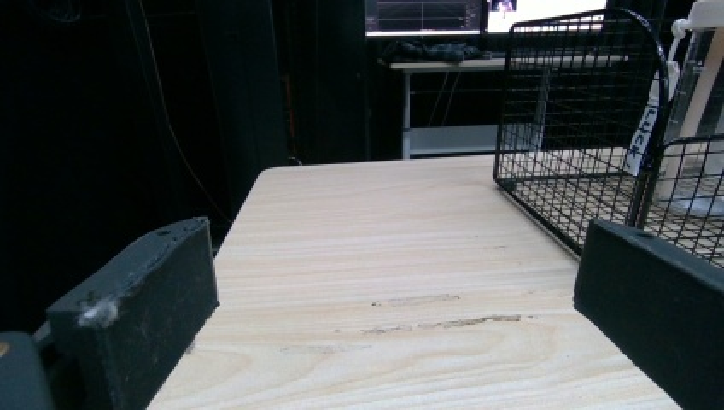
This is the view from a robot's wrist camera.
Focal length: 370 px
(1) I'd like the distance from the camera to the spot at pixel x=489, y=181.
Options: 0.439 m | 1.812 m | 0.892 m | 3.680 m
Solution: 0.439 m
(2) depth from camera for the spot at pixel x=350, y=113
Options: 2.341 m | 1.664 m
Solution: 1.664 m
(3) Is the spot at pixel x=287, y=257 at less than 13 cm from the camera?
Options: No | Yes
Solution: No
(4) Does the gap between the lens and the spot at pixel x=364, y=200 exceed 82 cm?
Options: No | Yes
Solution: No
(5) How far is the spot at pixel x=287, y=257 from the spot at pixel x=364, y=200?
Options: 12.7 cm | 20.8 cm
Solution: 12.7 cm
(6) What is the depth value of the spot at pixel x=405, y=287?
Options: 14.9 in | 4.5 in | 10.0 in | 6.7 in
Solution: 10.0 in
